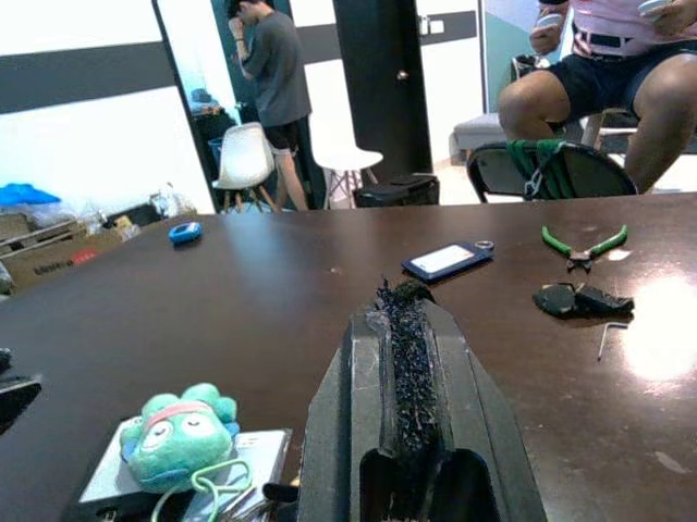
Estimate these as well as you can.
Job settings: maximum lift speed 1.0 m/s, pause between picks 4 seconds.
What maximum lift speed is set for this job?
The maximum lift speed is 1.0 m/s.
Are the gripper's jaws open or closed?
The jaws look closed or nearly closed.
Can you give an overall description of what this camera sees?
A dark brown table fills the foreground, with a soft toy, pliers, a card holder and a few other small items on it, and dark gripper jaws reach in from the bottom. Behind the table are white chairs, a dark door and two people, one standing and one seated. Boxes and bags are piled up on the left.
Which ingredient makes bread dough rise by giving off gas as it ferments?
Yeast makes bread dough rise.
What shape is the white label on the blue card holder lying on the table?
The white label is rectangular.
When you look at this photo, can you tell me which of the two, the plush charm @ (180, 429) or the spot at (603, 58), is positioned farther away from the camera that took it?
The spot at (603, 58)
